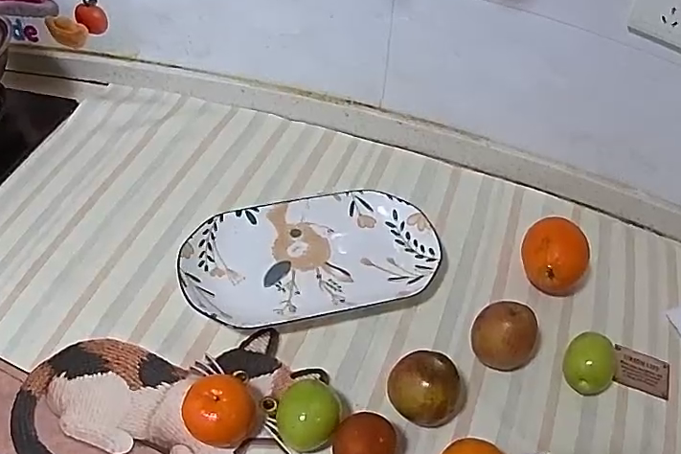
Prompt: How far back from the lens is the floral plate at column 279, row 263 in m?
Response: About 0.626 m.

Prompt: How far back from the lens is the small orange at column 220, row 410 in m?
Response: About 0.483 m.

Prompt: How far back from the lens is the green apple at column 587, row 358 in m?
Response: About 0.500 m.

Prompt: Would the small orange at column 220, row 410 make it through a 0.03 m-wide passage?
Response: No

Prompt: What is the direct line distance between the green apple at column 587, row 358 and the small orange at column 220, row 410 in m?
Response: I'd say 0.347 m.

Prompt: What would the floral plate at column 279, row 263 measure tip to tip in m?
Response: It's about 0.280 m long.

